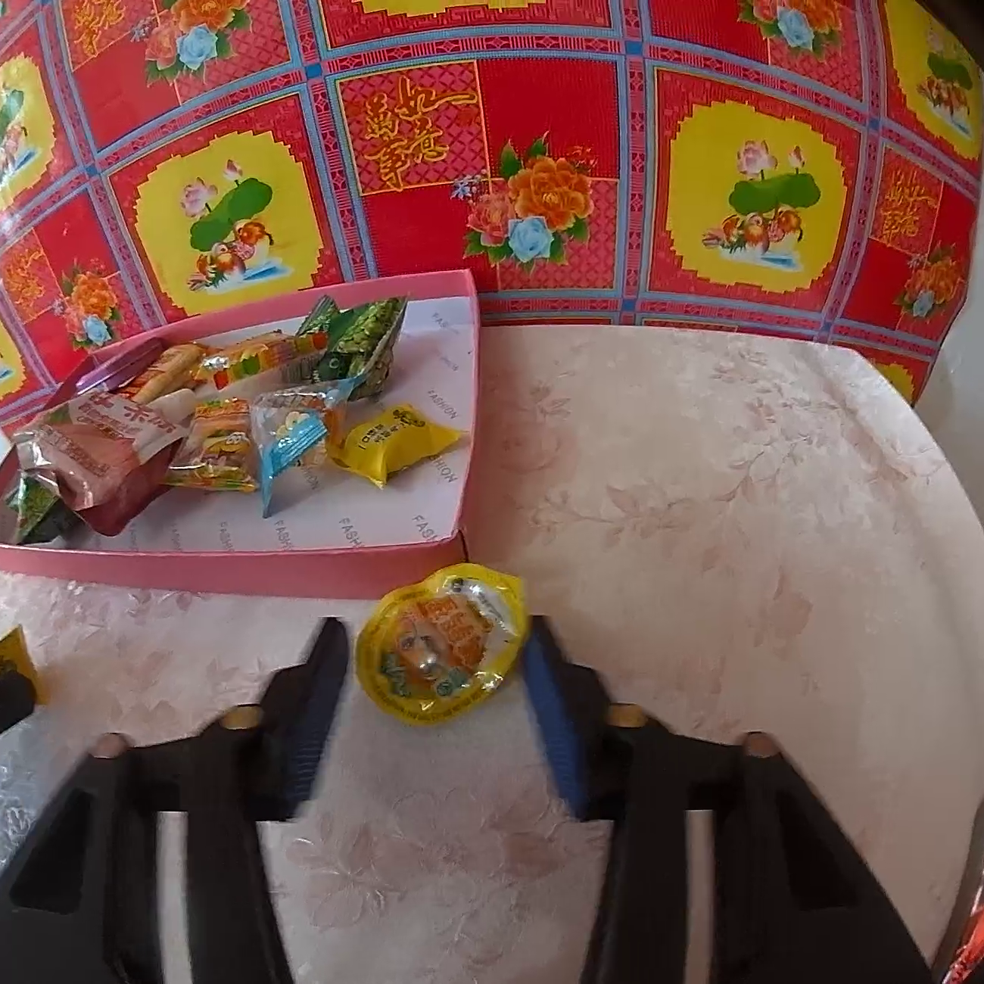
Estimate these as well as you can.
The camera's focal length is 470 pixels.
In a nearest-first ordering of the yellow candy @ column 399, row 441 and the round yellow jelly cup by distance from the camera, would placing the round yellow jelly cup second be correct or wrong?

Wrong

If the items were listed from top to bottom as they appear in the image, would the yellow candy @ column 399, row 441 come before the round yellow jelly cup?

Yes

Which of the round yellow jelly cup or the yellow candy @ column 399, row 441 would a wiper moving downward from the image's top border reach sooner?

The yellow candy

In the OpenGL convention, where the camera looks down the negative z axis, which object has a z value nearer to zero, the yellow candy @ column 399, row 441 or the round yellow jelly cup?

The round yellow jelly cup

